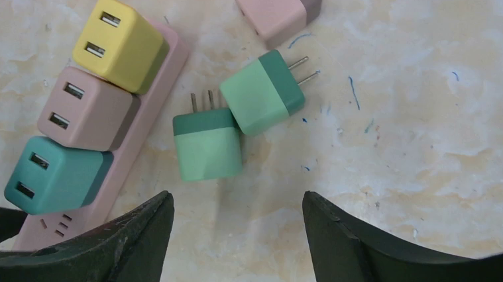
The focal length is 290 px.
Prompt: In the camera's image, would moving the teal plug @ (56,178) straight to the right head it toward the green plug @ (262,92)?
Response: yes

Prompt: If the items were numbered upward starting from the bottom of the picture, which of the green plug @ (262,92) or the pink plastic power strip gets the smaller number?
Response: the pink plastic power strip

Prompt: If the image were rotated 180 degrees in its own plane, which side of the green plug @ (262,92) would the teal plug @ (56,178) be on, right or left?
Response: right

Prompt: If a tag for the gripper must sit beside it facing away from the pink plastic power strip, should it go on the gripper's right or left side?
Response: right

